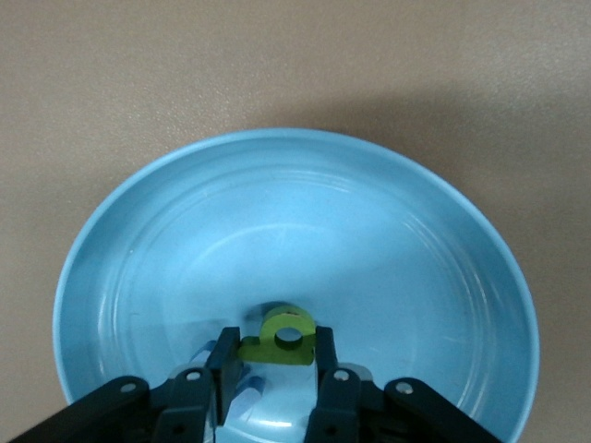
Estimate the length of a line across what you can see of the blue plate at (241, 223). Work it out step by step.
Actual size ≈ 17.7 cm
Edge pixels: (69, 254), (530, 296)
Size in the image = √((530 − 69)² + (296 − 254)²) = 463 px
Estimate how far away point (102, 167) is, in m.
0.160
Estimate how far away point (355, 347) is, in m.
0.167
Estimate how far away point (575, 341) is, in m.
0.163
